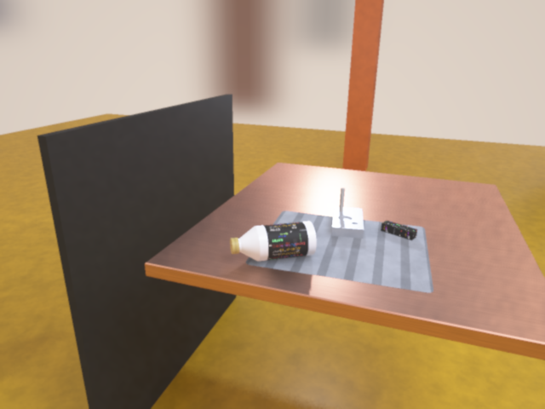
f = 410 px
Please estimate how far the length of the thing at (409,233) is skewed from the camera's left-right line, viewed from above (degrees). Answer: 42 degrees.
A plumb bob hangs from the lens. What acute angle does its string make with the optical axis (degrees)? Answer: 69 degrees.
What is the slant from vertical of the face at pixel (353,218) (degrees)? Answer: 86 degrees.
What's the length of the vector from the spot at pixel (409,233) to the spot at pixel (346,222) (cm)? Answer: 13.5 cm.
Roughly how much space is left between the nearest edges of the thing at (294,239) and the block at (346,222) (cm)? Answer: 8.3 cm.
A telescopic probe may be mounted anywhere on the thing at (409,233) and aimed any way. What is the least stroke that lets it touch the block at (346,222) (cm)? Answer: 4.1 cm.
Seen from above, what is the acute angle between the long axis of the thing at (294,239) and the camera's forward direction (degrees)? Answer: 75 degrees.
